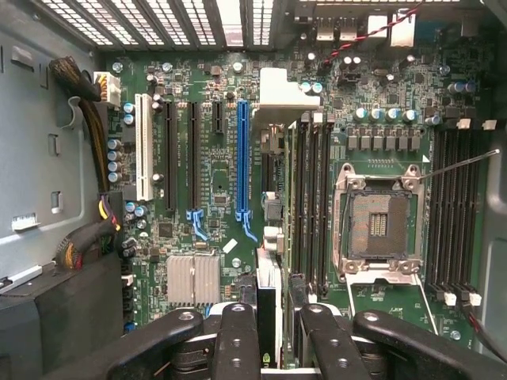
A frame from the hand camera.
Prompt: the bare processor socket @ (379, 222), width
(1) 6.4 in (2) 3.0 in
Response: (2)

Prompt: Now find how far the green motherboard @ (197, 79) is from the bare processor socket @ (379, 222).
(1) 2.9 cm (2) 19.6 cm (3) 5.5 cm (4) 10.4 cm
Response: (2)

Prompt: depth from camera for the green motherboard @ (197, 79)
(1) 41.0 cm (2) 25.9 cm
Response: (2)

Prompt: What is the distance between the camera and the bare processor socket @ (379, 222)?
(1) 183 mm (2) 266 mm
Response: (2)

